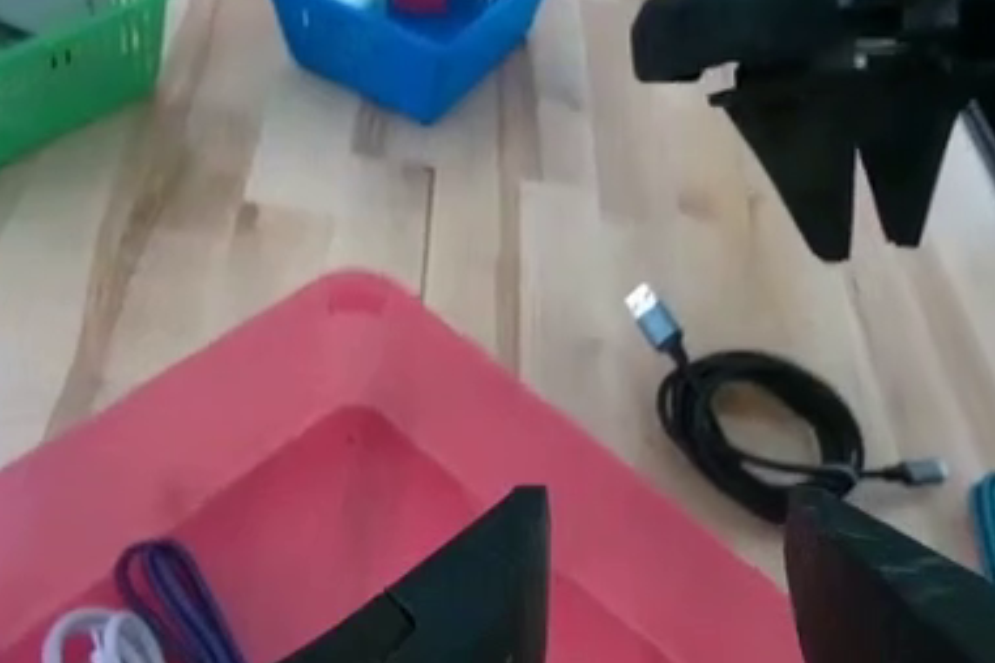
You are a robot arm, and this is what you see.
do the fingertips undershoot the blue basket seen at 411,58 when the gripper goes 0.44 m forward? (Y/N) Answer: N.
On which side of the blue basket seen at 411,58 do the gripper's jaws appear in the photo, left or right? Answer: Right.
